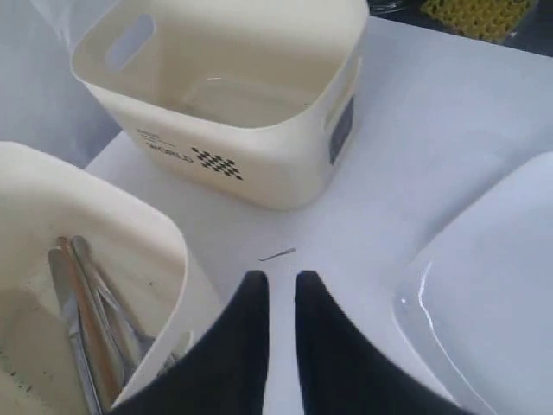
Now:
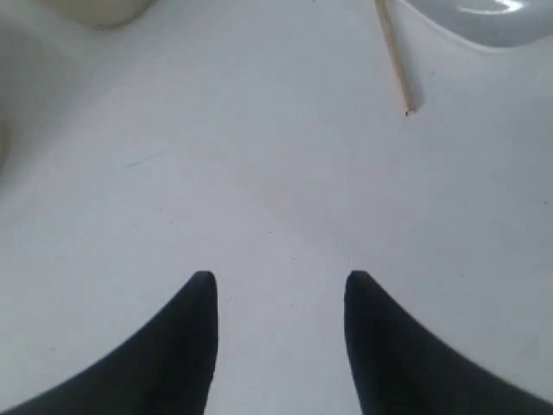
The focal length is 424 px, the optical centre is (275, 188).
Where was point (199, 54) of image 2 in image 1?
out of view
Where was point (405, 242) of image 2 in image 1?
out of view
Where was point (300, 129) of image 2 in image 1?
out of view
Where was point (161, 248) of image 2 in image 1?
out of view
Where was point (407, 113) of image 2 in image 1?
out of view
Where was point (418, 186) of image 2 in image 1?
out of view
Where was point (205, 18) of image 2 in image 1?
out of view
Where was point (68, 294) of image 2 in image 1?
out of view
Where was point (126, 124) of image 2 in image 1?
out of view
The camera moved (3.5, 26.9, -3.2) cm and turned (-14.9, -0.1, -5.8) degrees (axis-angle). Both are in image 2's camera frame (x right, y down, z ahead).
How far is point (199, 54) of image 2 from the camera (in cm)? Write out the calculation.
Same point in image 1: out of view, so can't triangulate
Estimated depth: about 38.4 cm
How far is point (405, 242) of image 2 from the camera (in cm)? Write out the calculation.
Same point in image 1: out of view, so can't triangulate
Estimated depth: about 29.8 cm
